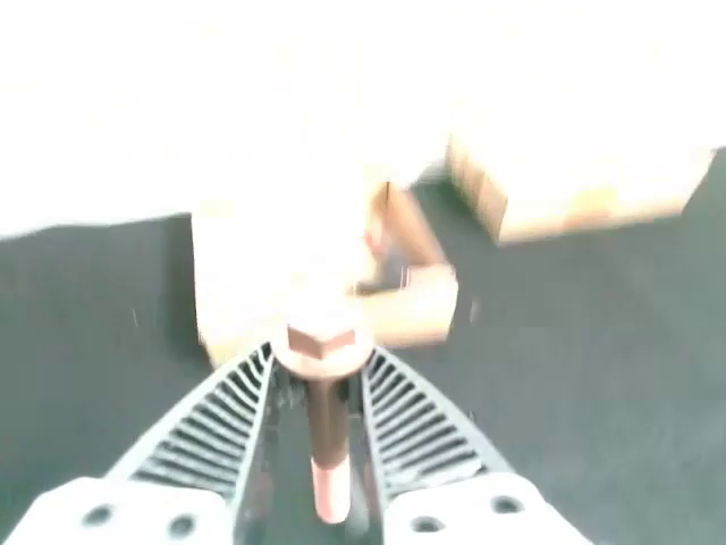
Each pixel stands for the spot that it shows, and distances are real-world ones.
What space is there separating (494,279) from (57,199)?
1.105 feet

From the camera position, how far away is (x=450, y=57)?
40.5cm

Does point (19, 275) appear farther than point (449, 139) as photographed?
No

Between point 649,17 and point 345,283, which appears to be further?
point 649,17

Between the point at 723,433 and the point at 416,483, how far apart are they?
1.013ft

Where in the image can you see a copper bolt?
[327,455]

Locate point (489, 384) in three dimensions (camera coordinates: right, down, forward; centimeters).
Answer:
(7.9, 6.9, 32.2)

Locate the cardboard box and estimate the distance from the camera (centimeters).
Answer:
(408,312), 30.5 centimeters

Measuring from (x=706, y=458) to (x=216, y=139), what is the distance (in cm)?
38.8

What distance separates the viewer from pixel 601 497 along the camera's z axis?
0.28m

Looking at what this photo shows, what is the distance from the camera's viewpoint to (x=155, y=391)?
0.31m

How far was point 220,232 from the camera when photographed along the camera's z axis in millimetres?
403

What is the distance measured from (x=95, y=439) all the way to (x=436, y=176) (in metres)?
0.34

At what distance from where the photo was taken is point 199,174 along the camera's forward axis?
41.2 centimetres

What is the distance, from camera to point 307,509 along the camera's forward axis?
0.881 feet

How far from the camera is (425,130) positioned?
1.457 feet

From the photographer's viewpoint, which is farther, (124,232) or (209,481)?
(124,232)

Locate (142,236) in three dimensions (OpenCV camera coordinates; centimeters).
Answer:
(-17.5, -2.9, 40.6)

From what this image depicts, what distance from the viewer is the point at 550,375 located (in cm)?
32.8
